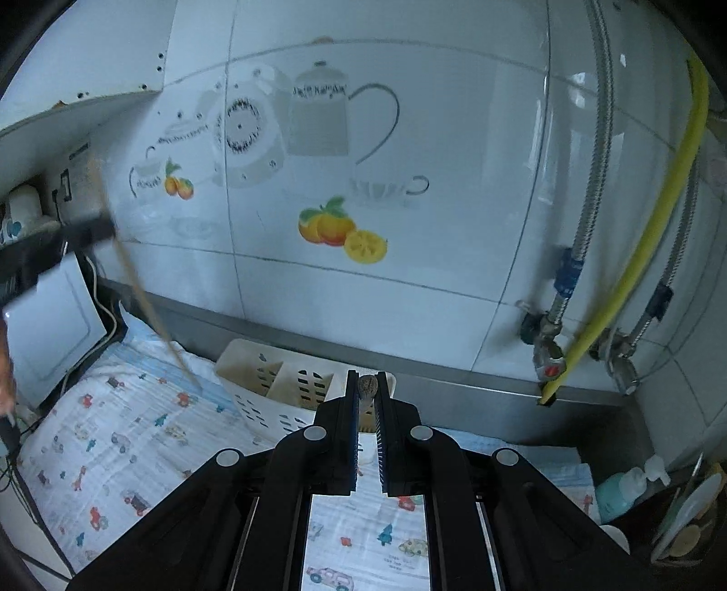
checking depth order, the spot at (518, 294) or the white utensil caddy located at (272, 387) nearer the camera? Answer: spot at (518, 294)
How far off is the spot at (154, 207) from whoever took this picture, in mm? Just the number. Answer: 323
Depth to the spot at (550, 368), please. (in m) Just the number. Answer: 0.225
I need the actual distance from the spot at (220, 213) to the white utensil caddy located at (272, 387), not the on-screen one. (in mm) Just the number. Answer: 227
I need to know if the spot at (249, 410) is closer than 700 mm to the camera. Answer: Yes.
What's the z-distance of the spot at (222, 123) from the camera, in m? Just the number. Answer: 0.237
